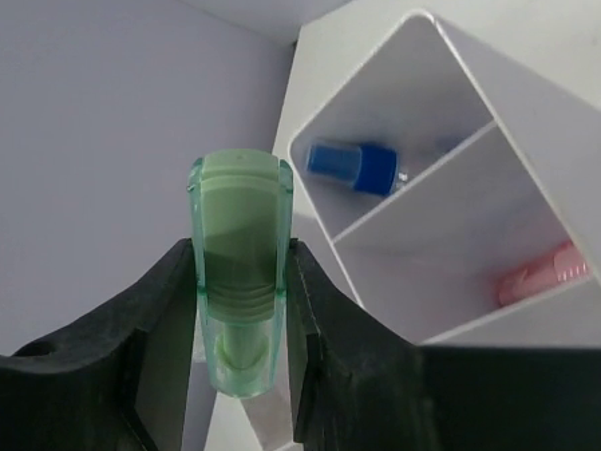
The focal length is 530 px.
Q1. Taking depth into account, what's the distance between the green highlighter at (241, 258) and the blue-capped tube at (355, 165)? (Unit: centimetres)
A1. About 11.6 centimetres, straight-line.

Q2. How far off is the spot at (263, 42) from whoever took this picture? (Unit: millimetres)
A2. Estimated at 623 millimetres.

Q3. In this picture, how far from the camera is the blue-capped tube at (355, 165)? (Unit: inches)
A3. The depth is 9.4 inches.

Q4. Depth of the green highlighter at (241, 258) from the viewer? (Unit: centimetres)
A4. Looks like 13.5 centimetres.

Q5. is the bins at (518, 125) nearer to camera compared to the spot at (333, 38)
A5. yes

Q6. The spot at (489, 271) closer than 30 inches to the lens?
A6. yes

